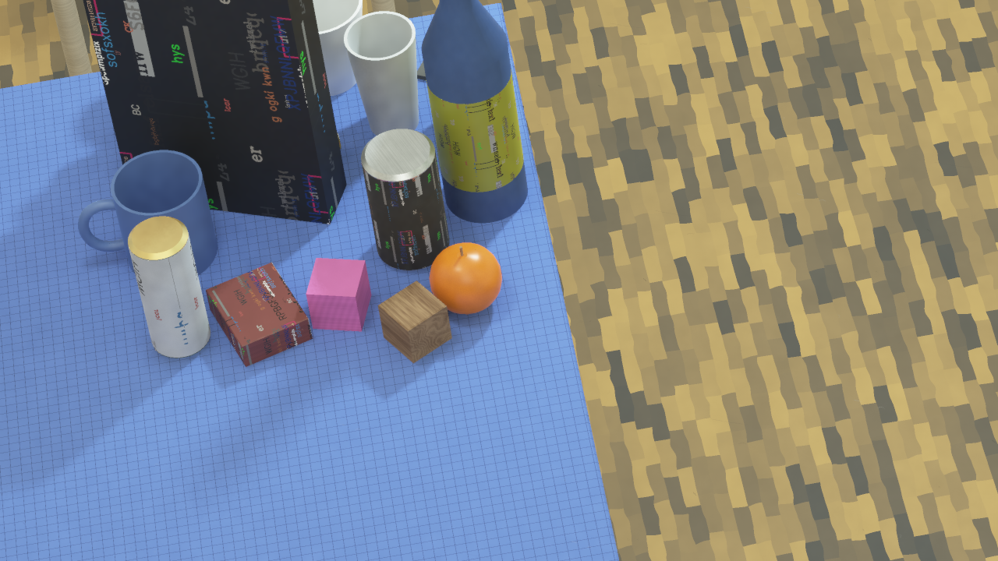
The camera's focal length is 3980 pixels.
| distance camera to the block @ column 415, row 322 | 3.48 m. |
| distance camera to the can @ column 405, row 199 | 3.51 m. |
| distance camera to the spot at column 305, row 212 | 3.63 m. |
